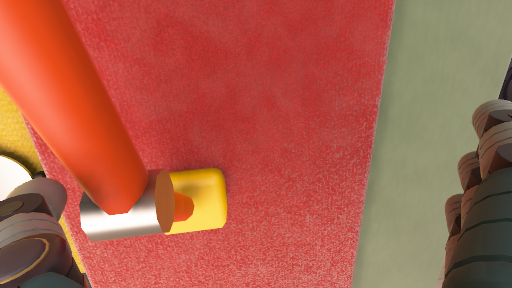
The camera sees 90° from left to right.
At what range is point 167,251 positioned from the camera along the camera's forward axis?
453mm

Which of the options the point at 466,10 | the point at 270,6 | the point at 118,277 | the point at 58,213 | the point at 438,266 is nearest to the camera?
the point at 58,213

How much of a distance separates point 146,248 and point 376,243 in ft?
1.525

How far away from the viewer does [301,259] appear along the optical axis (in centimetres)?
49.0

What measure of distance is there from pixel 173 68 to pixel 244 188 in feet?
0.692

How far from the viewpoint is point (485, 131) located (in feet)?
0.459

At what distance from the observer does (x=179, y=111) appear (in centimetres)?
35.9

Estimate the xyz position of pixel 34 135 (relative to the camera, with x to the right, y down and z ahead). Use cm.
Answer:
(-30.8, -1.2, 35.4)

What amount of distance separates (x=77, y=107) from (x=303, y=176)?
0.340 m

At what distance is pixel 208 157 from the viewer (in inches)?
15.37

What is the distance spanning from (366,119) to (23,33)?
1.276 ft

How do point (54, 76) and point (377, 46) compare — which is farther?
point (377, 46)

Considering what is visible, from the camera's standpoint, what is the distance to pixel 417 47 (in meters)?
0.397

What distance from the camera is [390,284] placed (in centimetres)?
60.5

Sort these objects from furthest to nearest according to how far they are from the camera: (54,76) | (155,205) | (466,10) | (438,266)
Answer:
(438,266) > (466,10) > (155,205) > (54,76)

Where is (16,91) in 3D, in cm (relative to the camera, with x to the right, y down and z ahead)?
(-11.5, -2.5, 12.2)

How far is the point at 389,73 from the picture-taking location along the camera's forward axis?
16.09 inches

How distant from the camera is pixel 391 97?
0.425 m

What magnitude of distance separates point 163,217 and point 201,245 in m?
0.273

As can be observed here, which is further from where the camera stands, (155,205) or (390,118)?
(390,118)

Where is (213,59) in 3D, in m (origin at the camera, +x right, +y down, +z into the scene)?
(-0.056, -0.112, 0.337)

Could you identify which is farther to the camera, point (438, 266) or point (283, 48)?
point (438, 266)

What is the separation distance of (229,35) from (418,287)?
71.2 centimetres
